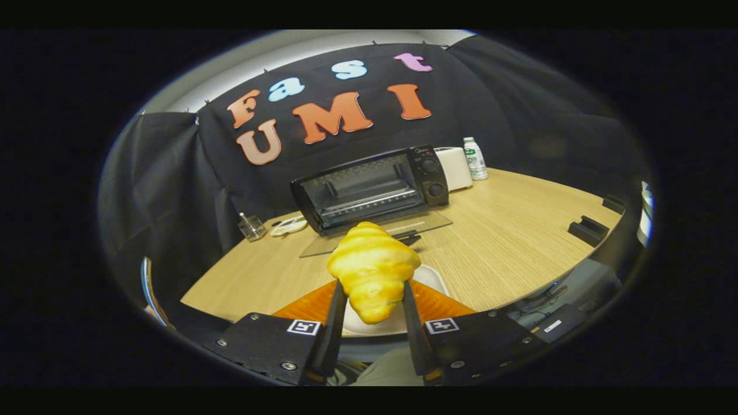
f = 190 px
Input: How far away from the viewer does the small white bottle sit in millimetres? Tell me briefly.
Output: 540mm, roughly.
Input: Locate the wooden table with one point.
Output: x=520, y=231
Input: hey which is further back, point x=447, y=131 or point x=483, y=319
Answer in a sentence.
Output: Point x=447, y=131 is the more distant one.
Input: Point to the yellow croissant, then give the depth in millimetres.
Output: x=373, y=269, 128mm
